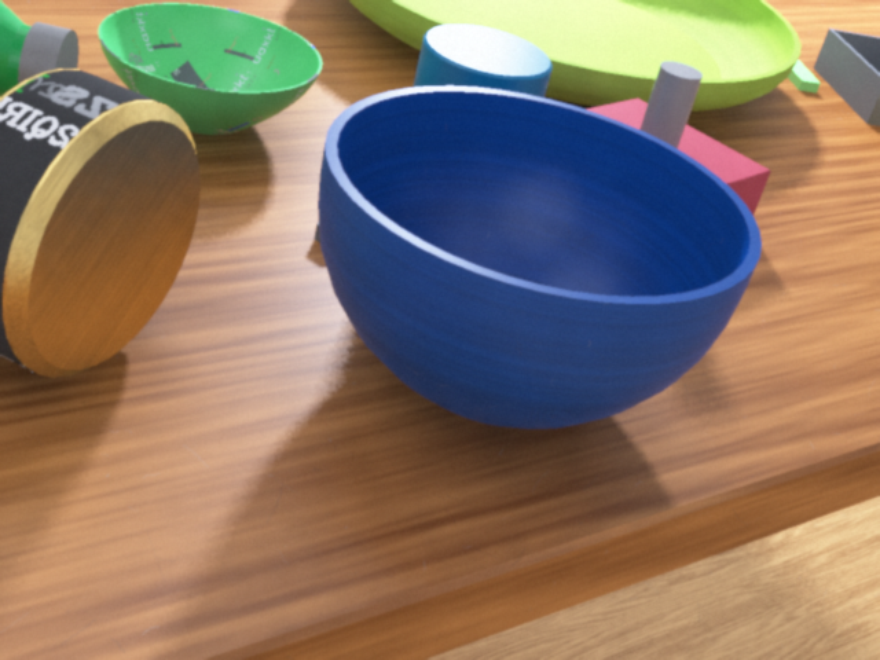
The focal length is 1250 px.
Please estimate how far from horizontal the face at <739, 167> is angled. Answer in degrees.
0

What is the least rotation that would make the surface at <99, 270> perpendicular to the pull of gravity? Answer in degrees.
90

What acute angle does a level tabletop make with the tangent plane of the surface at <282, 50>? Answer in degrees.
59

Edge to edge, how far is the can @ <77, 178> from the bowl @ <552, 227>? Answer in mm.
37

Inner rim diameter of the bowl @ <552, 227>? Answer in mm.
129

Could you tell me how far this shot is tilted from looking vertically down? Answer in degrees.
58

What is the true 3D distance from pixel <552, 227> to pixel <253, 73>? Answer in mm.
182

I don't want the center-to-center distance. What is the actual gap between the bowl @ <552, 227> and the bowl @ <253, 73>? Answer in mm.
89

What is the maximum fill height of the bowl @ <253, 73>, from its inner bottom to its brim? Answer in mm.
29

